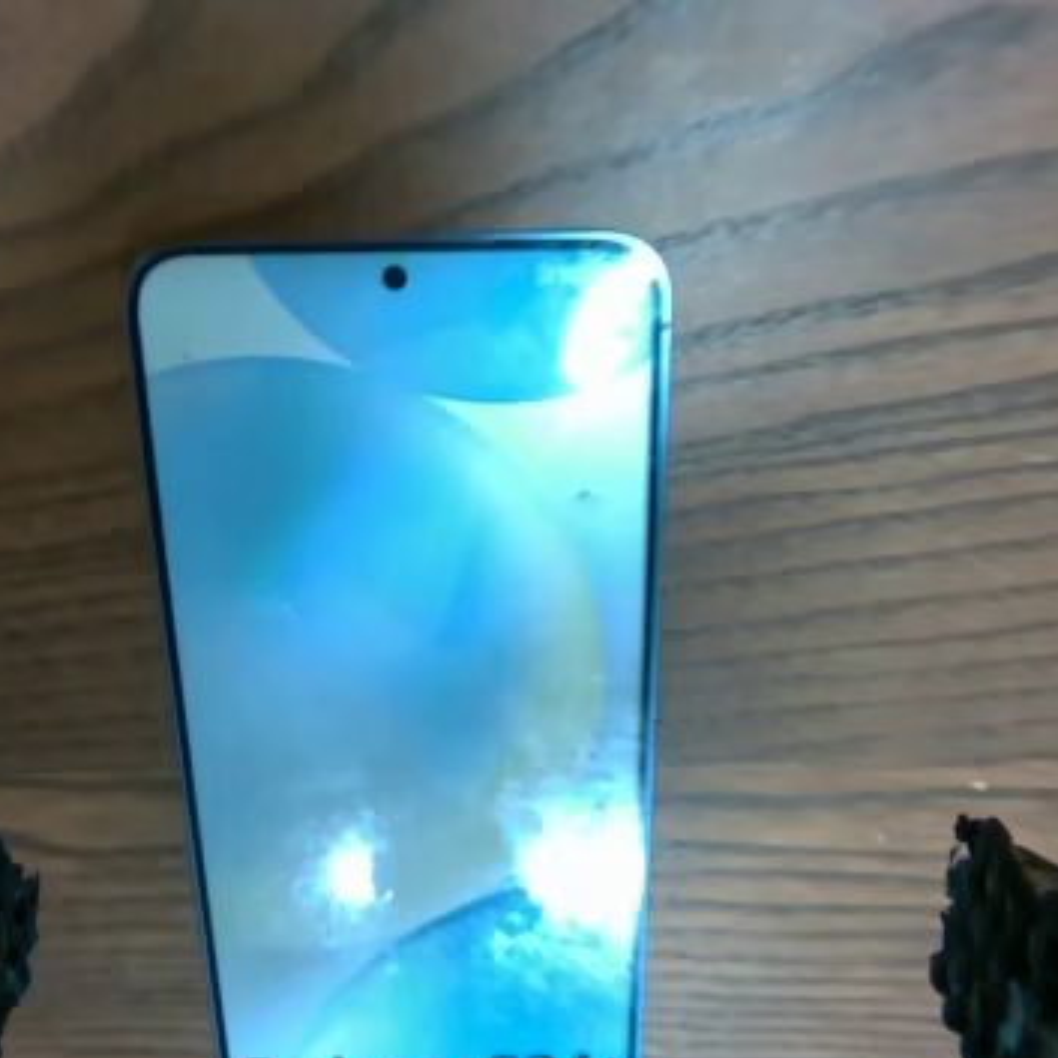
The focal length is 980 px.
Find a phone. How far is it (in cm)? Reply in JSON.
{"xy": [406, 391], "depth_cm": 13.5}
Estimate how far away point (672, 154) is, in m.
0.14
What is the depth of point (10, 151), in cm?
13.5
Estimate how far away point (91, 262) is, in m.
0.14
